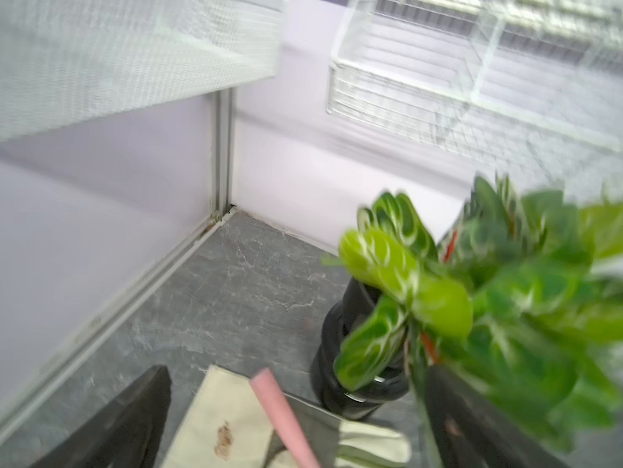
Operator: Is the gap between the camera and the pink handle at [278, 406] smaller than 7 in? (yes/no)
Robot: No
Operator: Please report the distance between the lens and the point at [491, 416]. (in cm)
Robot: 6.5 cm
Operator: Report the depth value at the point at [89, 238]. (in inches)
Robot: 11.8 in
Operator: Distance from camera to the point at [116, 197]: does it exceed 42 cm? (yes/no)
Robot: No
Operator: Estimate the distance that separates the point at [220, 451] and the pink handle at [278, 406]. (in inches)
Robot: 2.6 in
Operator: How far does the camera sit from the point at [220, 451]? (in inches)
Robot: 10.1 in
